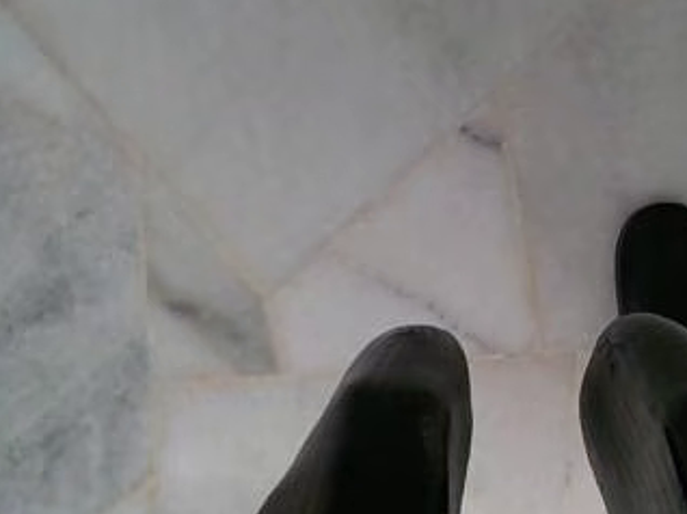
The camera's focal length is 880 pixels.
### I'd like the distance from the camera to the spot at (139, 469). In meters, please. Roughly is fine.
0.74 m.

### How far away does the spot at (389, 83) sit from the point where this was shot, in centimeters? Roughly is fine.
66 cm.

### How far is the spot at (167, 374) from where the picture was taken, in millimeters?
725 mm.

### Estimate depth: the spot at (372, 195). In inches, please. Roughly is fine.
26 in.

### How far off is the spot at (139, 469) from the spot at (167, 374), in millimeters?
85 mm.

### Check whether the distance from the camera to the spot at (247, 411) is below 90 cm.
Yes.

